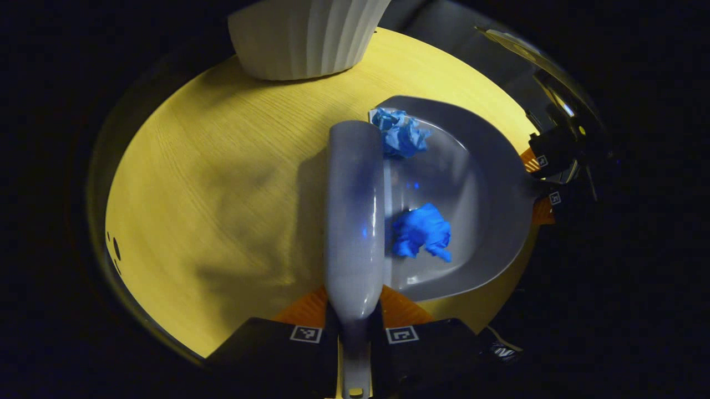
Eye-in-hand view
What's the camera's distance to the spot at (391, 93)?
From the lens, the spot at (391, 93) is about 19.8 cm away.
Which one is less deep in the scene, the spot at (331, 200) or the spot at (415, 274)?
Between the spot at (331, 200) and the spot at (415, 274), the lens is nearest to the spot at (331, 200).
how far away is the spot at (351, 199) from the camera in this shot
The range from the camera to the spot at (351, 199) is 11.3 cm.
